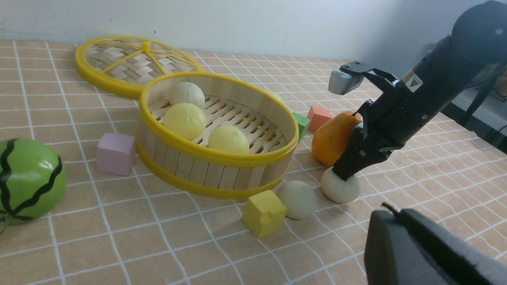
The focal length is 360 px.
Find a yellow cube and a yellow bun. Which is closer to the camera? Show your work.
Yellow cube: at (264, 212), depth ≈ 39.0 cm
Yellow bun: at (183, 117), depth ≈ 46.2 cm
Comparison: 39.0 < 46.2
Closer to the camera: yellow cube
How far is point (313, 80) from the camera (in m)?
0.885
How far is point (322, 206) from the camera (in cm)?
48.0
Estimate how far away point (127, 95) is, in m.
0.567
